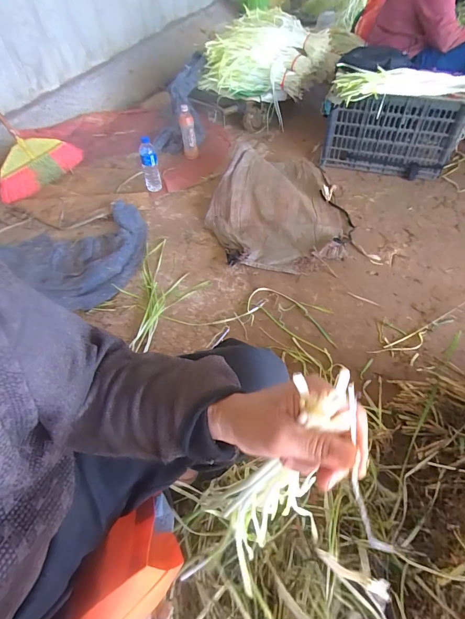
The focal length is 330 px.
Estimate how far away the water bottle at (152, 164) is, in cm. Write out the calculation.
Endpoints: (144, 136), (155, 192)
Actual size ≈ 23.1 cm
Size in the image = √((155 - 144)² + (192 - 136)²) = 57 px
Depth = focal length × actual size / size in the image = 330 × 23.1 / 57 = 133.7 cm
